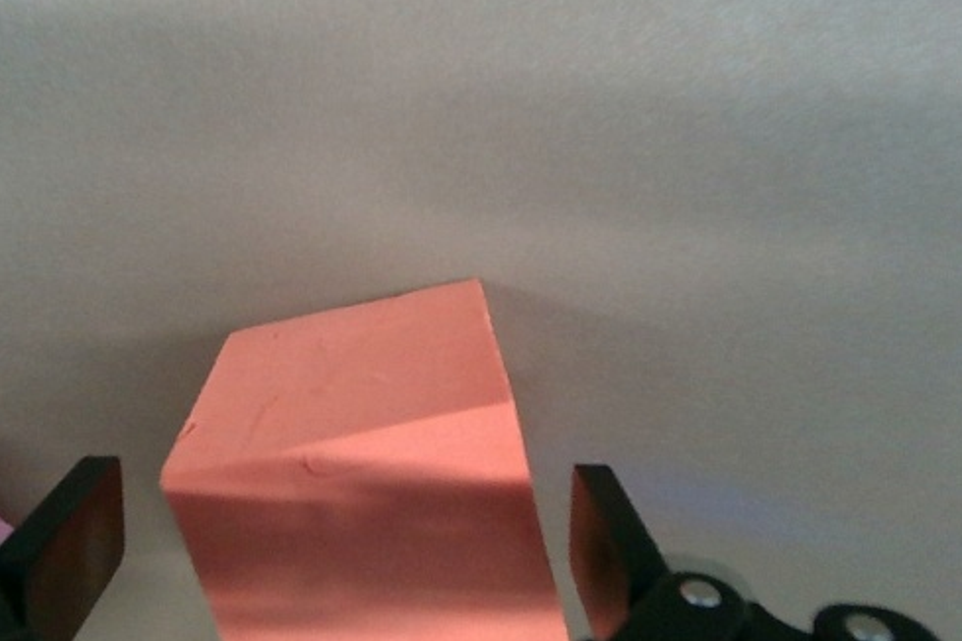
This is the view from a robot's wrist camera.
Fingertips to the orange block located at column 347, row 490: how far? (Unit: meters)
0.040
